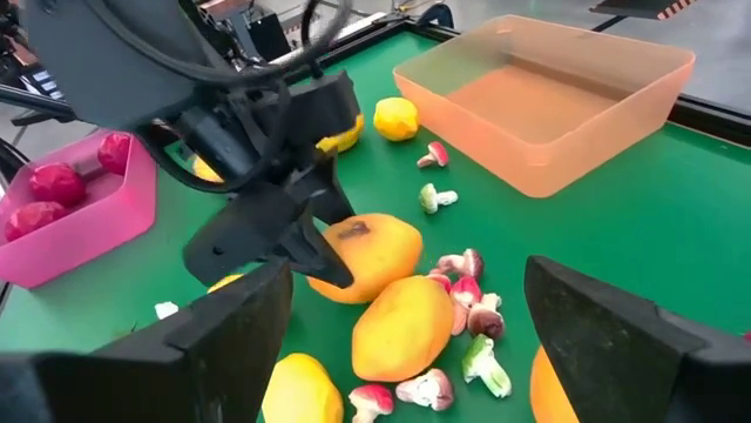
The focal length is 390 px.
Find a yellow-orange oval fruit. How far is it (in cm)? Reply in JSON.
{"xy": [403, 328], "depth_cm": 23.8}
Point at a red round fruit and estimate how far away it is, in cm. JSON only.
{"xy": [55, 182], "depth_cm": 56.7}
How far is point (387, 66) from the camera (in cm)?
66.7
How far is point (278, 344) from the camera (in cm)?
9.8
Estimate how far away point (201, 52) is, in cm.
18.1
